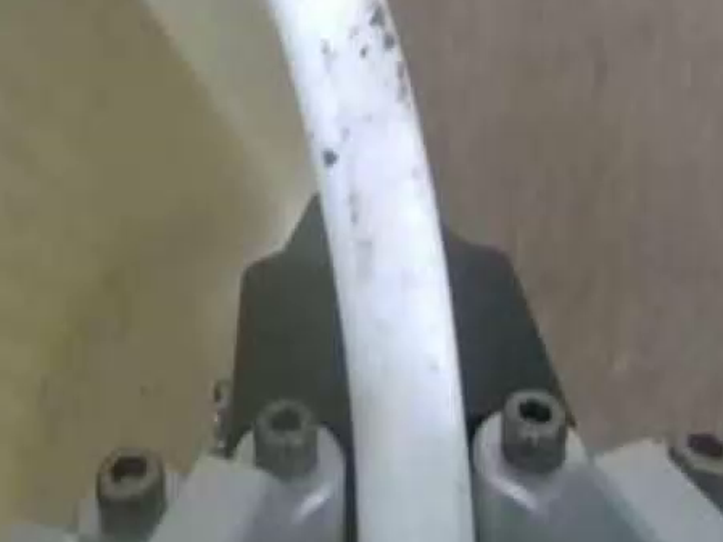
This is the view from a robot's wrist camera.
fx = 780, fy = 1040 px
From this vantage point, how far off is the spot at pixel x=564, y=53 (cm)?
38.1
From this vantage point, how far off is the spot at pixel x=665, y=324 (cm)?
36.3
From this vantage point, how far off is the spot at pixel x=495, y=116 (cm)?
38.7
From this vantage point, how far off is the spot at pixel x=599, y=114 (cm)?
37.6
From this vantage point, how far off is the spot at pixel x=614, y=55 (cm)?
37.6
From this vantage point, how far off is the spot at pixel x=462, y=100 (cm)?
39.2
